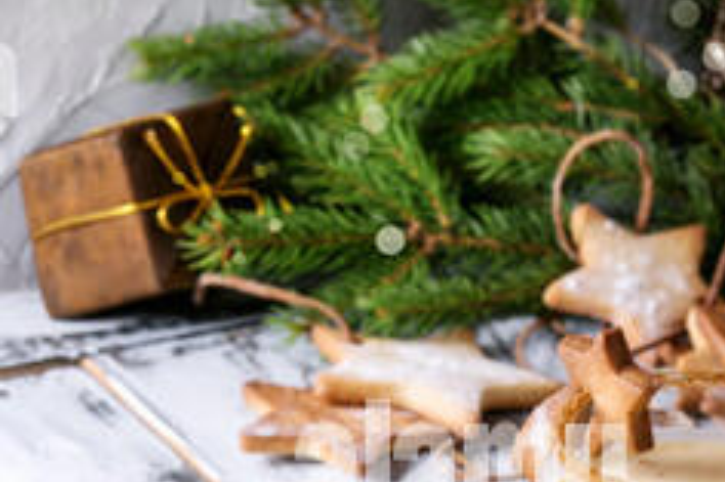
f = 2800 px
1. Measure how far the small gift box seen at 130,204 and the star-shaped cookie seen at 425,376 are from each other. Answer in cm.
Approx. 13.7 cm.
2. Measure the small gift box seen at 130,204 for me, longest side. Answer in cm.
Approx. 9.1 cm.
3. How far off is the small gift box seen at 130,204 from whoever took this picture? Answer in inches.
Approx. 38.4 in.
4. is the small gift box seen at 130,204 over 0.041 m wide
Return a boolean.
True
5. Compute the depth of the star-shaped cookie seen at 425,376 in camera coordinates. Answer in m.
Approx. 0.911 m.
